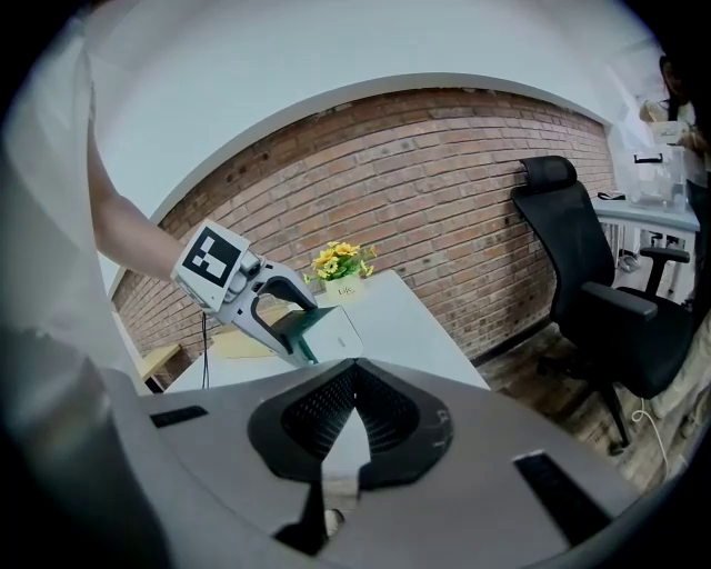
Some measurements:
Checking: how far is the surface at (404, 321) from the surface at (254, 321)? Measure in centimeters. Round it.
26 centimeters.

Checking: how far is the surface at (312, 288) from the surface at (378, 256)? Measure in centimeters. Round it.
30 centimeters.

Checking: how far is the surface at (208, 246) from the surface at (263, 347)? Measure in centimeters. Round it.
29 centimeters.

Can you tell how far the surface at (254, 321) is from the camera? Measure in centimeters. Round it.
20 centimeters.

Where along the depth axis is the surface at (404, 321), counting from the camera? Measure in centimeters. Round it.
32 centimeters.

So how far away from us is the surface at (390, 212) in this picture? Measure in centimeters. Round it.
61 centimeters.

